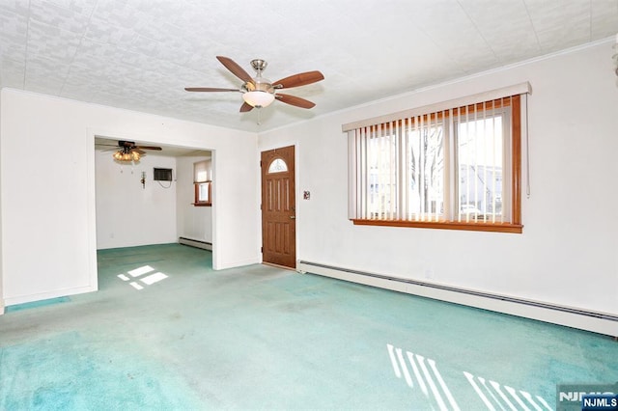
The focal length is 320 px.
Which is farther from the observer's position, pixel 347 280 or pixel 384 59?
pixel 347 280

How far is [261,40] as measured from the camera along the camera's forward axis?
8.96 feet

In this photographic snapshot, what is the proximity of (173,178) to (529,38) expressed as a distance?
29.4 ft

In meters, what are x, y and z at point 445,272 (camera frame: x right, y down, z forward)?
(1.67, 0.82, 3.85)

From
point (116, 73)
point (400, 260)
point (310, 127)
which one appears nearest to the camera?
point (116, 73)

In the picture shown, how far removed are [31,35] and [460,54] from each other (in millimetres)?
3837

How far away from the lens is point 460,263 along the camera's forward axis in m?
3.72

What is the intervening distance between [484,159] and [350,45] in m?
1.88

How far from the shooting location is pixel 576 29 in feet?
8.66

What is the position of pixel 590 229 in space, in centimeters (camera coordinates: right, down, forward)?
(260, 22, 291)

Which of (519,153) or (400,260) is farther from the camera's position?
(400,260)

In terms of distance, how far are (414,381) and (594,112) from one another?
288 centimetres

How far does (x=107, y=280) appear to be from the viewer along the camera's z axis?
5.00 meters

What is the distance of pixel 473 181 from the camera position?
3.50 m

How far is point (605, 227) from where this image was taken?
9.32 feet

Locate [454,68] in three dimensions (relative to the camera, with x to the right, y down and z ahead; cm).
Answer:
(157, -148, 340)

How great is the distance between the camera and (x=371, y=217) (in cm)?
456

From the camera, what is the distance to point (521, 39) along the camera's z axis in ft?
9.18

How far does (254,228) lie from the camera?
6.35 meters

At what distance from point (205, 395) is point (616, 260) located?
3.57 m

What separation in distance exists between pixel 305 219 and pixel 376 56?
10.00 ft

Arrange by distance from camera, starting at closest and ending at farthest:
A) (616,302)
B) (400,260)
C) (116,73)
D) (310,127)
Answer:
1. (616,302)
2. (116,73)
3. (400,260)
4. (310,127)

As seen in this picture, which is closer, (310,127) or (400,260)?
(400,260)
